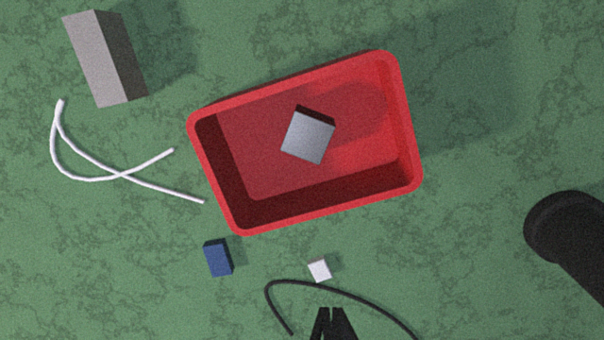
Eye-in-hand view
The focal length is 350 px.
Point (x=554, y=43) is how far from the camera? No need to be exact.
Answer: 14 inches
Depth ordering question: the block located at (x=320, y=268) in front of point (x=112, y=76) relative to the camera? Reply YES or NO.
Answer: NO
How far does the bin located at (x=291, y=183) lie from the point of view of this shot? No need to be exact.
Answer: 16 inches
